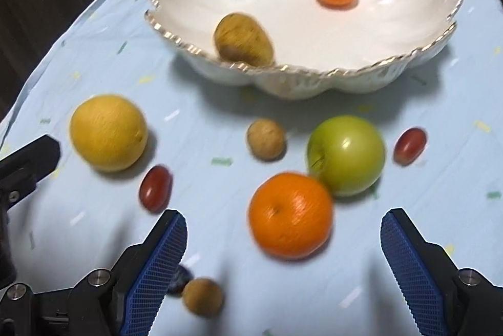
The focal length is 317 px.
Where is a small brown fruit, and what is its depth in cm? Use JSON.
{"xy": [266, 139], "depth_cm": 20.1}
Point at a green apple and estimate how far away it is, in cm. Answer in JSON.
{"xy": [346, 154], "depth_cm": 16.8}
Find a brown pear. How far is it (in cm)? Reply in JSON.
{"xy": [242, 40], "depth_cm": 21.4}
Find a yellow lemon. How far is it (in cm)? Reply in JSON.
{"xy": [108, 132], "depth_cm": 18.0}
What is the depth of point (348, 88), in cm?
20.1
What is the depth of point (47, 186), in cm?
20.0
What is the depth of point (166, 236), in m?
0.094
